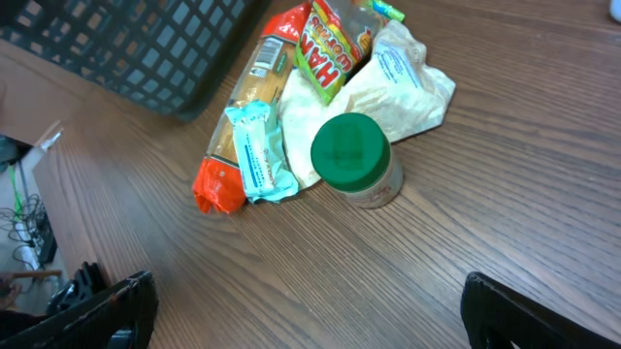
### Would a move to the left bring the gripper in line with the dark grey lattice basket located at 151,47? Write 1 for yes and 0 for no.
1

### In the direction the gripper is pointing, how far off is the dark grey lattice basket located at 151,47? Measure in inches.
13.8in

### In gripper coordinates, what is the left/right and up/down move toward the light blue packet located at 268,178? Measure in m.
left 0.045m / down 0.079m

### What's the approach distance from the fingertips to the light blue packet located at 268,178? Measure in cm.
24.2cm

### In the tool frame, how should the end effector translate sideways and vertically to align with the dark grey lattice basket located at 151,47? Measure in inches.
left 7.8in / up 2.0in

